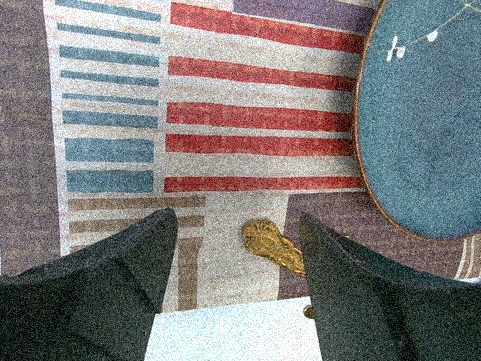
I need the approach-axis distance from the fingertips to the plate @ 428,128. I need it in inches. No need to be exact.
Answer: 3 in
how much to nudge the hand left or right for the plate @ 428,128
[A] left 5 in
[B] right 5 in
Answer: B
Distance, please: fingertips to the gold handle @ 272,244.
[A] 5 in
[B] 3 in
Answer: B
